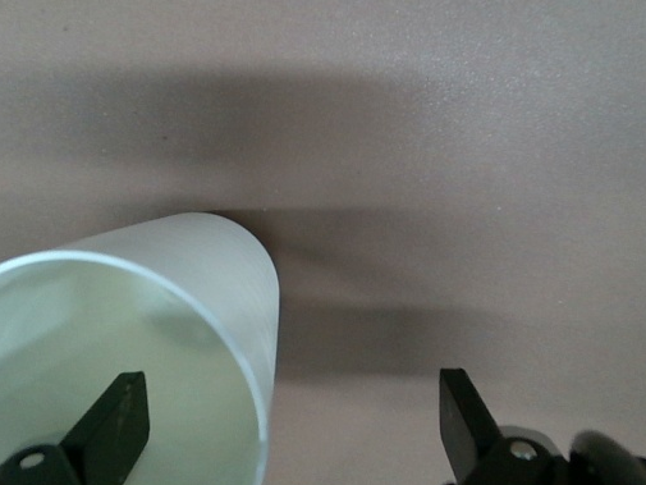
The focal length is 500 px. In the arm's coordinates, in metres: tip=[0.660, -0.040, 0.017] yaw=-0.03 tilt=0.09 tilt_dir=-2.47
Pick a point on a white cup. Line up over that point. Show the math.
White cup: at (33, 316)
Where the gripper would land: (299, 349)
Offset right in the picture ≈ -0.065 m
Offset up in the picture ≈ 0.033 m
Picture right, in the arm's axes = (cos(yaw), sin(yaw)) = (cos(-0.03), sin(-0.03)) = (1.000, -0.030)
Picture up, in the arm's axes = (-sin(yaw), cos(yaw)) = (0.030, 1.000)
Move = offset right × picture right + offset up × picture up = -0.065 × (1.000, -0.030) + 0.033 × (0.030, 1.000) = (-0.064, 0.035) m
Target = tip + move = (0.660, -0.040) + (-0.064, 0.035) = (0.596, -0.005) m
Length of the move = √((-0.064)² + 0.035²) = 0.073 m
Lined up to begin with (within 0.02 m)? 0.073 ≥ 0.02, so no
